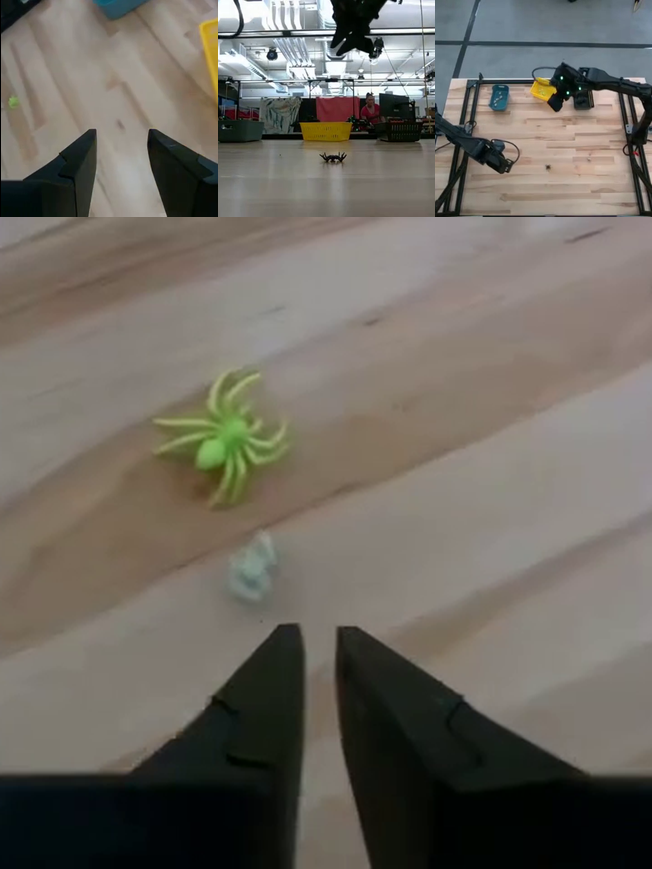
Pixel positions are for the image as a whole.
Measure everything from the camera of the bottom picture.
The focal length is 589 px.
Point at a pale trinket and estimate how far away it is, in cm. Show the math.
Location: (254, 567)
Edges: (252, 538), (252, 602)
Apparent size = 602 - 538 = 64 px
True size ≈ 1.8 cm
Distance = focal length * true size / apparent size = 589 * 1.8 / 64 = 16.6 cm
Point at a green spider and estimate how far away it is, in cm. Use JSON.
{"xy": [223, 439], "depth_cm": 14.7}
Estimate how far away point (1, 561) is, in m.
0.15
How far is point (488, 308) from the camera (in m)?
0.15
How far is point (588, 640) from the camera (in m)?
0.19
